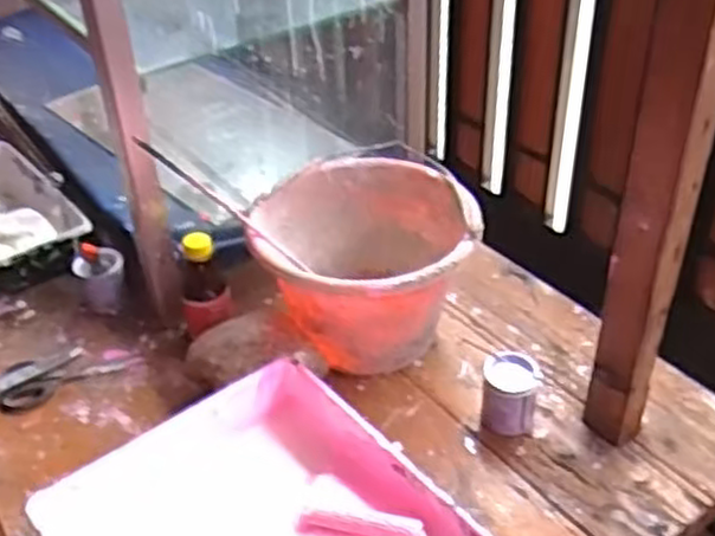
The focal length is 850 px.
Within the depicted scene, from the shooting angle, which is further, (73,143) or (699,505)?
(73,143)

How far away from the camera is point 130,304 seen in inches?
41.33

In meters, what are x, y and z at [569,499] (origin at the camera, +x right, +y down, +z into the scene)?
(0.204, 0.223, 0.818)

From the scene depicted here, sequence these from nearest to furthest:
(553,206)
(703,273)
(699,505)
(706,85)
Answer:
(706,85) < (699,505) < (703,273) < (553,206)

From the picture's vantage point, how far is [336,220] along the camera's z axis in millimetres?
1050

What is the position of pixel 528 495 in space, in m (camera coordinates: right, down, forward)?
(0.165, 0.219, 0.823)

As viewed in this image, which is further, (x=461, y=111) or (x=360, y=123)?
(x=461, y=111)

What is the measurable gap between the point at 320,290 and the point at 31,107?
0.81m

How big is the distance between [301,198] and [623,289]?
40.4cm

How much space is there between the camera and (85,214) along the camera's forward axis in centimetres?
113.6

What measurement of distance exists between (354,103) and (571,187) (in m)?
0.63

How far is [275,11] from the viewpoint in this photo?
92.3cm

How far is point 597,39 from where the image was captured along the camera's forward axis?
135.8 centimetres

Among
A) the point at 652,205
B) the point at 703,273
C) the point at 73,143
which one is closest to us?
the point at 652,205

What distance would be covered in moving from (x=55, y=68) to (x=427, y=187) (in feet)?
3.04

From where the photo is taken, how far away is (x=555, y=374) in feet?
3.10

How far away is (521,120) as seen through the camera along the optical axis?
156.8 centimetres

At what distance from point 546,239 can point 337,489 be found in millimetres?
966

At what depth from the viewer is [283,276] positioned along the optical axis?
0.86 metres

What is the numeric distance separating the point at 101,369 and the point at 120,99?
320 mm

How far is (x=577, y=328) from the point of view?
1.00 m

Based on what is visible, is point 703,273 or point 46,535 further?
point 703,273

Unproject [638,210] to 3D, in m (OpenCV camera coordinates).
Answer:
(0.236, -0.049, 0.711)
